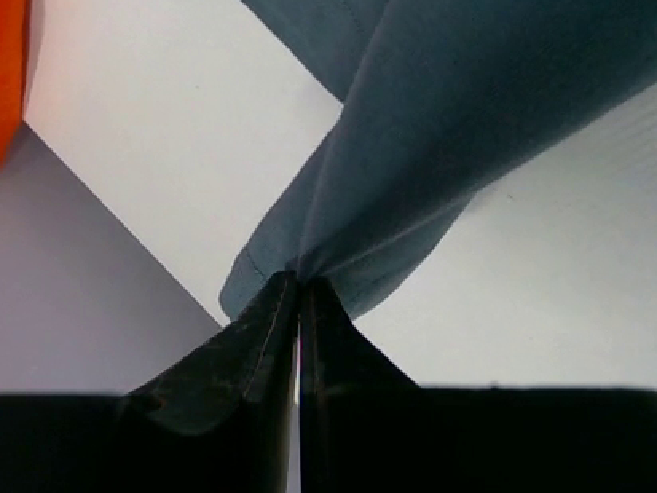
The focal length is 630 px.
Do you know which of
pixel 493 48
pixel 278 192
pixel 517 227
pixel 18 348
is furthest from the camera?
pixel 18 348

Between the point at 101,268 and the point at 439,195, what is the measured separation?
303 mm

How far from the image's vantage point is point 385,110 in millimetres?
151

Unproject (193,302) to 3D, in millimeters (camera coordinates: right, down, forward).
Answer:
(-80, 33, 373)

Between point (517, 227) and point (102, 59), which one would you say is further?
point (102, 59)

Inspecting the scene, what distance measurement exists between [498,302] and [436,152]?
0.092m

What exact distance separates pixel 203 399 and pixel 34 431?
43 millimetres

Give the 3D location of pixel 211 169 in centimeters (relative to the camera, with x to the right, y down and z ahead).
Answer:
(-5.2, -3.4, 27.3)

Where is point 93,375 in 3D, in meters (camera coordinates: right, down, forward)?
(-0.144, 0.079, 0.384)

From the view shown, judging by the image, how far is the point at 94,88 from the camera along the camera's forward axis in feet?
0.934

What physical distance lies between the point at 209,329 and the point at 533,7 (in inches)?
11.58

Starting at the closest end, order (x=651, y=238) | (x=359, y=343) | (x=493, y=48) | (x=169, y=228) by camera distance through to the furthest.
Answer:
(x=359, y=343) < (x=493, y=48) < (x=651, y=238) < (x=169, y=228)

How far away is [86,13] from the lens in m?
0.251

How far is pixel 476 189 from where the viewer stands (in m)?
0.161

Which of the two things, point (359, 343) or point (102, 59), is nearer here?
point (359, 343)

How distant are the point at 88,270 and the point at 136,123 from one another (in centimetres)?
15.1

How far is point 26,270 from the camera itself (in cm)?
38.2

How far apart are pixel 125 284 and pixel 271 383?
13.63 inches

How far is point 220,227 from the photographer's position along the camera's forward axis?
0.300m

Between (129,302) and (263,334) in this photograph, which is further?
(129,302)

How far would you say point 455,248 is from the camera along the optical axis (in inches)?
8.63

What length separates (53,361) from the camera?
375 mm

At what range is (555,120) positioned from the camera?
14.7 cm
